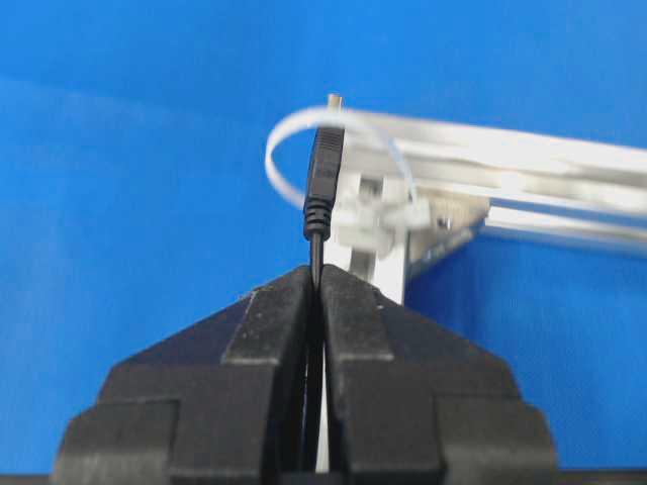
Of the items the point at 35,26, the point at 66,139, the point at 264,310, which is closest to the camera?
the point at 264,310

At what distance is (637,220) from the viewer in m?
0.227

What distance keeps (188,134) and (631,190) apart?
17.1 cm

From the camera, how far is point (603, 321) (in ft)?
0.773

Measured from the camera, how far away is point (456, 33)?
31.3cm

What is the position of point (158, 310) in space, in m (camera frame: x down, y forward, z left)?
(0.021, 0.234, 0.057)

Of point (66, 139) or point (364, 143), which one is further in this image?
point (66, 139)

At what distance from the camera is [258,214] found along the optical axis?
10.05 inches

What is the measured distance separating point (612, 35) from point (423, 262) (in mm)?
178

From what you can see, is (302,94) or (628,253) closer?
(628,253)

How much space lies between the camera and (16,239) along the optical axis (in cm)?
24.6

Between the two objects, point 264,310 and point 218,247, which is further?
point 218,247

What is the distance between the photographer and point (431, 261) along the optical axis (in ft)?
0.755

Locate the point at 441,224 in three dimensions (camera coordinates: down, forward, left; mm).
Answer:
(-9, 224, -42)

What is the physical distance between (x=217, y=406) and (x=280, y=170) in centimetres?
19.3

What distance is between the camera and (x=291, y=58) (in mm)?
300

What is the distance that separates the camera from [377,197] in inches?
8.75

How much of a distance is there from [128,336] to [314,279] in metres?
0.113

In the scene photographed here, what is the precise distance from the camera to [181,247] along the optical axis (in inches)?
9.70

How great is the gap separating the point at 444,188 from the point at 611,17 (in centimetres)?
16.8

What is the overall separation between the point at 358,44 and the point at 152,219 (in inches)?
5.10

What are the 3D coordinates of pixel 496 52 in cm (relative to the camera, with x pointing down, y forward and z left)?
(-9.4, 30.8, -8.3)

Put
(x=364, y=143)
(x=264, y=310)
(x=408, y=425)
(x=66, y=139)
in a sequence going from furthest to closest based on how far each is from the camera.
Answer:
(x=66, y=139)
(x=364, y=143)
(x=264, y=310)
(x=408, y=425)
